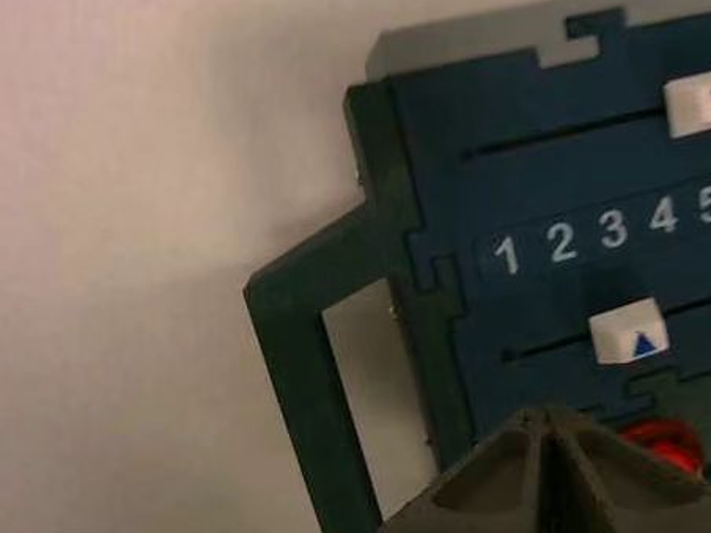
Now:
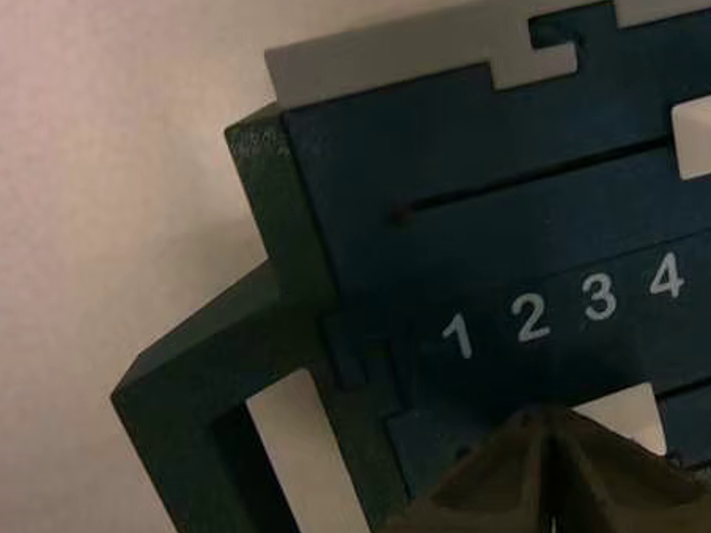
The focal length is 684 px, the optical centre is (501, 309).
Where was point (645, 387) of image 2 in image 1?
[650, 302]
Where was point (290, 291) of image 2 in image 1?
[385, 212]
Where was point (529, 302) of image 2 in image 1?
[561, 230]
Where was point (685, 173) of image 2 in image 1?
[675, 133]
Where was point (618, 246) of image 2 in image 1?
[627, 188]
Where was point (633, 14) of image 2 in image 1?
[637, 18]
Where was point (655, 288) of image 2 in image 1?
[654, 224]
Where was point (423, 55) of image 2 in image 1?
[490, 40]
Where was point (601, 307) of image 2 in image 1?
[614, 237]
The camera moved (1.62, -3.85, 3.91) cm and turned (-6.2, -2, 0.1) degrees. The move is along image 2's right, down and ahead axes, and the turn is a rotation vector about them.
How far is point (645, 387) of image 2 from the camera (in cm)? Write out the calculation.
In image 1: (650, 302)
Lens distortion: small
Without the rotation = (650, 302) rotated by (6.2, 2, -0.1) degrees = (676, 227)
Parallax in y = 227 - 387 = -160 px
Pixels from centre = 227 - 309 = -82 px
Depth = (focal length * move down - pixels from centre * move ahead) / parallax = (684 * (-3.85) - (-82) * 3.91) / (-160) = (-2633.4 - (-320.62)) / (-160) = -2312.78 / (-160) = 14.5 cm
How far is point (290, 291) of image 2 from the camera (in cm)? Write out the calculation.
In image 1: (385, 212)
Lens distortion: small
Without the rotation = (385, 212) rotated by (6.2, 2, -0.1) degrees = (407, 136)
Parallax in y = 136 - 291 = -155 px
Pixels from centre = 136 - 309 = -173 px
Depth = (focal length * move down - pixels from centre * move ahead) / parallax = (684 * (-3.85) - (-173) * 3.91) / (-155) = (-2633.4 - (-676.43)) / (-155) = -1956.97 / (-155) = 12.6 cm
